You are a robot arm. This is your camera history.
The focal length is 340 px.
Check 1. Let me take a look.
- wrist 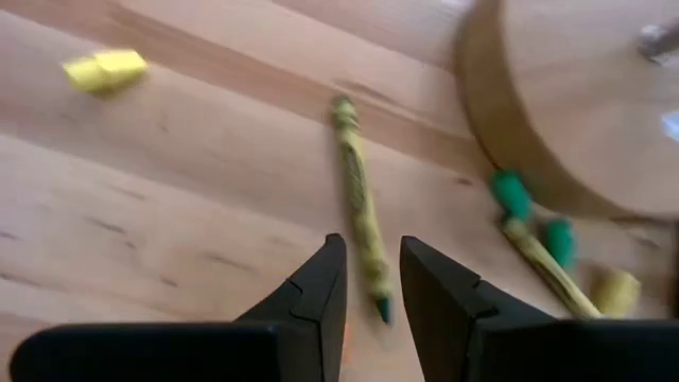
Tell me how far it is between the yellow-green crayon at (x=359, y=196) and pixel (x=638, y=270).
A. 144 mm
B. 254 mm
A
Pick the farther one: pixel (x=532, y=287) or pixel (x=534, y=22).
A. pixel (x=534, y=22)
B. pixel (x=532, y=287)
B
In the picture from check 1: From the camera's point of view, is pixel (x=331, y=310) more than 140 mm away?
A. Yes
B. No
B
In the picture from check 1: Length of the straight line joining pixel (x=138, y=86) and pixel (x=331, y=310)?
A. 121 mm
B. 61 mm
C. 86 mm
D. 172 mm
A
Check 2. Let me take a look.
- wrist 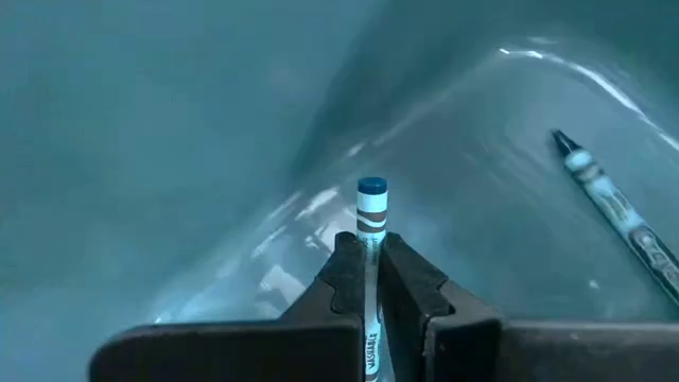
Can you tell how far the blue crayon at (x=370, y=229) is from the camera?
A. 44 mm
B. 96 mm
B
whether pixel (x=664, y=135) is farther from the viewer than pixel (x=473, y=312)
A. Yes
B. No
A
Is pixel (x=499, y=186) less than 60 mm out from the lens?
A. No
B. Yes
A
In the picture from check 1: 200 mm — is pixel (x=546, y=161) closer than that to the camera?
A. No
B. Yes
B
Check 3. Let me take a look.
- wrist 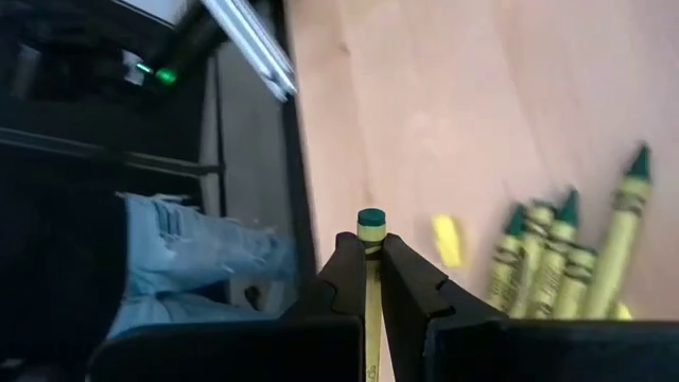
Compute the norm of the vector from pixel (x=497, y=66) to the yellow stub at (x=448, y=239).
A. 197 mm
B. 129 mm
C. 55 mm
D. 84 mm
D
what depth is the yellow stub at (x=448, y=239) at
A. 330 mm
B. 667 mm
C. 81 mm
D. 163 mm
D
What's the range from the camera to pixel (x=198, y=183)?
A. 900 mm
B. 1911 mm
B
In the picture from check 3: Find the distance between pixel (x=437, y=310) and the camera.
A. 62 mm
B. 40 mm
A
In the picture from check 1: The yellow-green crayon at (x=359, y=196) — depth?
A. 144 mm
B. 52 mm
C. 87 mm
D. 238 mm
A
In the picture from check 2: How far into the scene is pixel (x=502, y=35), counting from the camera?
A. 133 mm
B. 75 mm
A
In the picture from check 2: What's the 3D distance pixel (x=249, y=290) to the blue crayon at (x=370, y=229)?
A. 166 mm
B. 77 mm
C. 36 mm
B
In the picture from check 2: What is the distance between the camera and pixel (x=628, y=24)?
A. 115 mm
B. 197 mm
A
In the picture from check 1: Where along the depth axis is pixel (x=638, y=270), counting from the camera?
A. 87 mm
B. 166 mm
B
